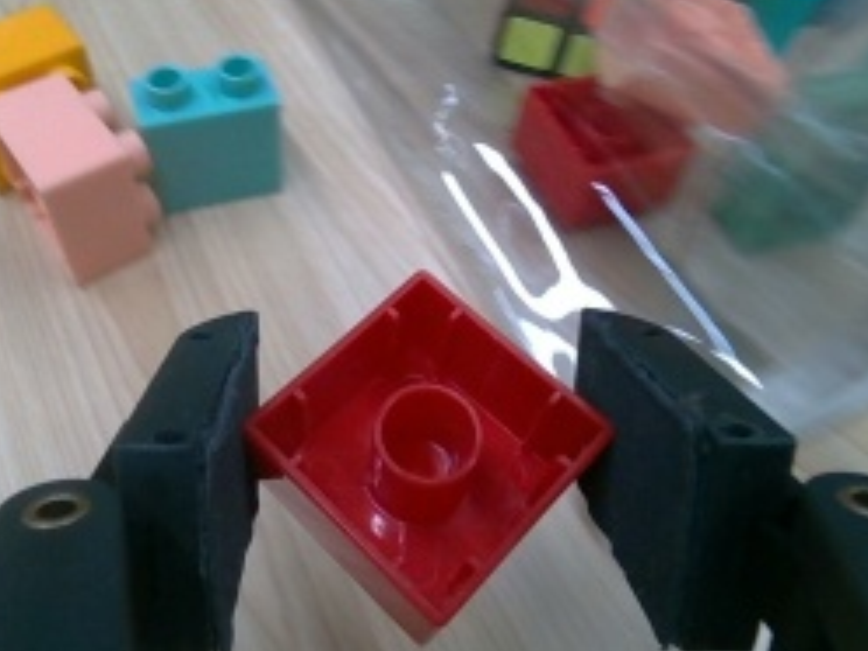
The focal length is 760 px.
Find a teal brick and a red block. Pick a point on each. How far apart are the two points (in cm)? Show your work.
Teal brick: at (211, 106), depth ~ 16.7 cm
Red block: at (589, 141), depth ~ 18.1 cm
Offset across the image ~ 8.7 cm
Depth offset = 18.1 - 16.7 = 1.4 cm
Total distance = sqrt(offset across the image**2 + depth offset**2) = sqrt(8.7**2 + 1.4**2) = 8.8 cm
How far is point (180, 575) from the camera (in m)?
0.07
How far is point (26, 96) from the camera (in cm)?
16.1
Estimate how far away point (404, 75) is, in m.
0.22
